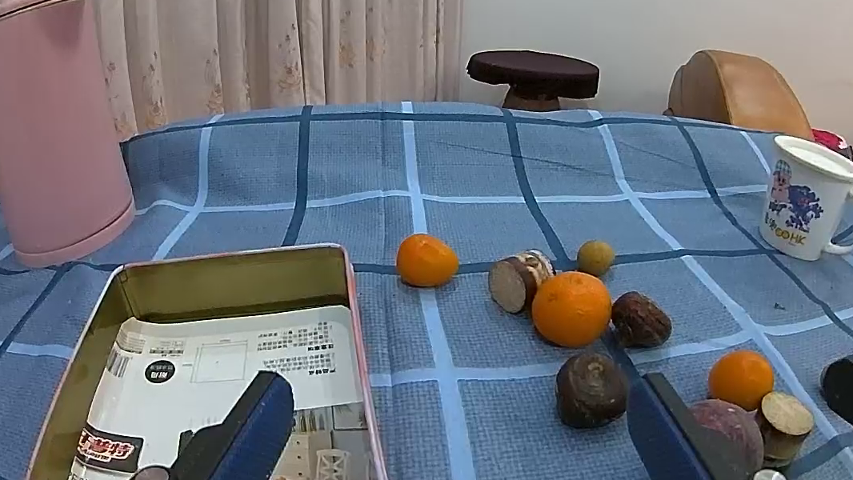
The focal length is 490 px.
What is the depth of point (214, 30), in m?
1.11
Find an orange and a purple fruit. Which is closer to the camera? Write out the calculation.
Orange: pixel (570, 306), depth ≈ 27.1 cm
Purple fruit: pixel (716, 414), depth ≈ 17.9 cm
Comparison: 17.9 < 27.1
Closer: purple fruit
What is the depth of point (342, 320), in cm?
28.9
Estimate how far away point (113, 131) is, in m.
0.36
